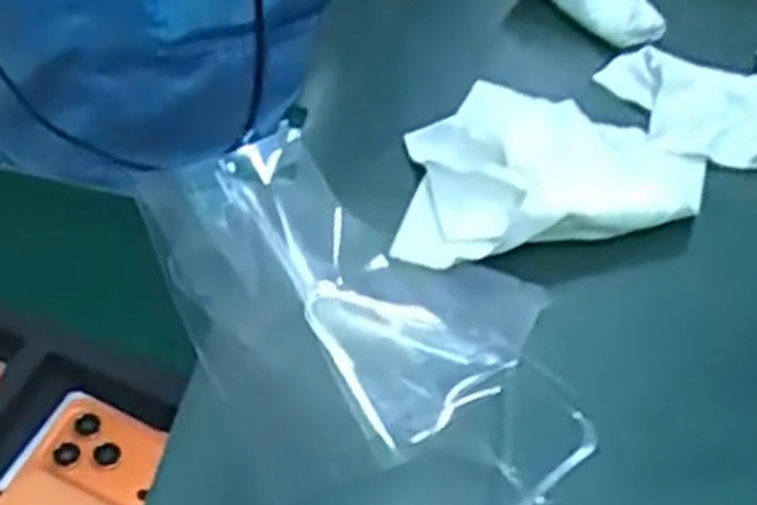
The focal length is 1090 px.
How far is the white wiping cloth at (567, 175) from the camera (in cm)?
39.1
